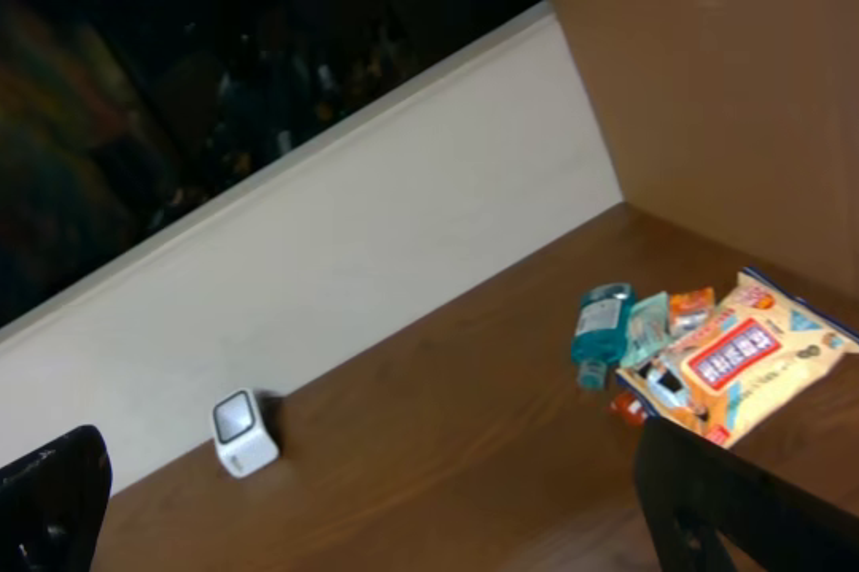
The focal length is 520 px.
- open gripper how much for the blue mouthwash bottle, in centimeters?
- 6.4 cm
